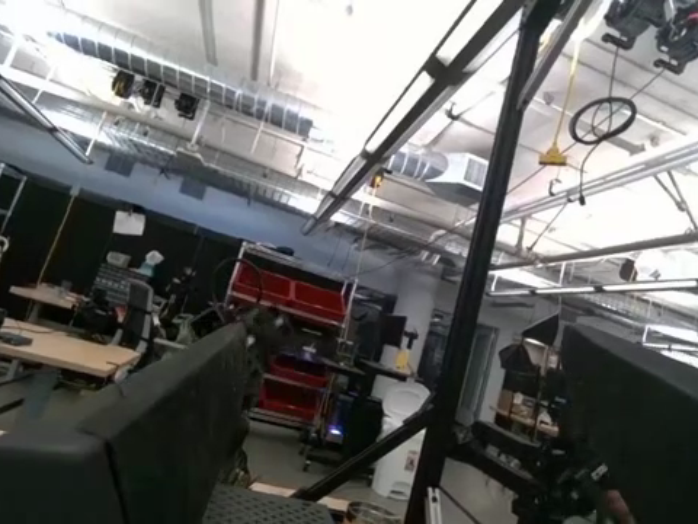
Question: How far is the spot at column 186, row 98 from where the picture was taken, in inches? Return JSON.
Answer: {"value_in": 164.0}

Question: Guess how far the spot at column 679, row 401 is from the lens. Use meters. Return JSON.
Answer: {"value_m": 0.070}

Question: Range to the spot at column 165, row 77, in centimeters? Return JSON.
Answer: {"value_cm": 357.1}

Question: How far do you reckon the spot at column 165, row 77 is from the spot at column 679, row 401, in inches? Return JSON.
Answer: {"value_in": 158.6}

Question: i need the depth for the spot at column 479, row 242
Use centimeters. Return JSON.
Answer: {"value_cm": 81.2}

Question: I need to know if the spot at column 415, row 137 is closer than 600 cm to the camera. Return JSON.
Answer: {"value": true}

